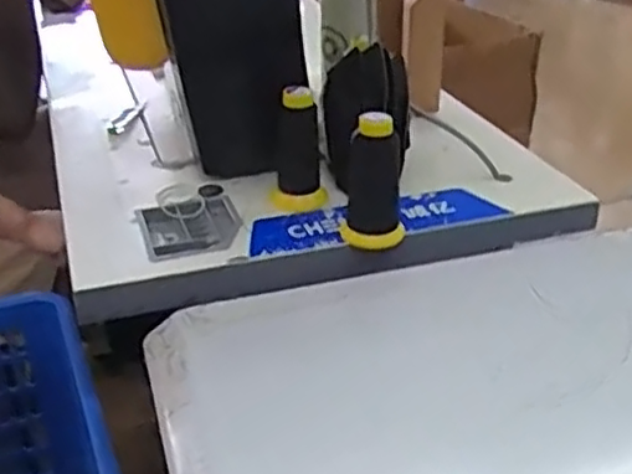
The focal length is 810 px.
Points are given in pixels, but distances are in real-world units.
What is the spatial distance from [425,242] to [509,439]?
0.845 ft

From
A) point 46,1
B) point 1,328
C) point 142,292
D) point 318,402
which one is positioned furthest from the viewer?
point 46,1

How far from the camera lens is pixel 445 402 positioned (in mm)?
828

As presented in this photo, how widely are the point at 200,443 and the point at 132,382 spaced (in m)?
0.962

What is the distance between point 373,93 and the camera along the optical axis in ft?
2.770

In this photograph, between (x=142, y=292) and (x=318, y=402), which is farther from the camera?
(x=318, y=402)

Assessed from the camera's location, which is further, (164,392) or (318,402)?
(318,402)

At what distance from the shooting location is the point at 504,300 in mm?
785

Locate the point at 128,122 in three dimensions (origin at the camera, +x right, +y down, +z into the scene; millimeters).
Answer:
(-238, -146, 1034)

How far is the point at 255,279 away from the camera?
0.724 metres

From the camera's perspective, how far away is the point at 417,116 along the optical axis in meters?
0.989

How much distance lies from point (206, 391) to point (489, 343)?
291 millimetres

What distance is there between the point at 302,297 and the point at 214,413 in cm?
14.7

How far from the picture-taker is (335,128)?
903 millimetres

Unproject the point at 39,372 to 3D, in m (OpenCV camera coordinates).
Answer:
(-0.338, 0.166, 0.996)

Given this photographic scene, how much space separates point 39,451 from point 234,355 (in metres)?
0.452

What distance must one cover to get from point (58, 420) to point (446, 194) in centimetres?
56.7

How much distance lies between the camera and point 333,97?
0.890 meters

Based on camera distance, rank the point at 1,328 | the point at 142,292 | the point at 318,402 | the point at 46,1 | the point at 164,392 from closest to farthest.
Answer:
1. the point at 164,392
2. the point at 142,292
3. the point at 318,402
4. the point at 1,328
5. the point at 46,1

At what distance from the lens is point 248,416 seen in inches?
30.73

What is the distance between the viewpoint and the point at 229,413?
30.20 inches

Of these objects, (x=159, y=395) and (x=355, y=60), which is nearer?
(x=159, y=395)

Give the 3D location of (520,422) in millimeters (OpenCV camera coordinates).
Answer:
(216, 196, 852)
